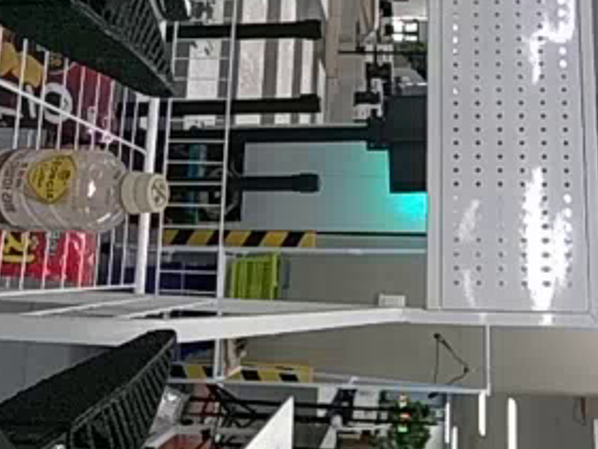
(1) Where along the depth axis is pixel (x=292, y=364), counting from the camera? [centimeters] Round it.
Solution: 216 cm
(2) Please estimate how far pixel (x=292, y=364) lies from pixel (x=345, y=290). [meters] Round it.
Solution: 0.42 m
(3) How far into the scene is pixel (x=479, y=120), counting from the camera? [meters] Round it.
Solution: 0.51 m
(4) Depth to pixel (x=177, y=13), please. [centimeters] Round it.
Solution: 39 cm
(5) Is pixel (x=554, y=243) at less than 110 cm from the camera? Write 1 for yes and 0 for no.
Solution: 1
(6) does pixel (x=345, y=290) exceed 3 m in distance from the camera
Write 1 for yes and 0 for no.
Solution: 0
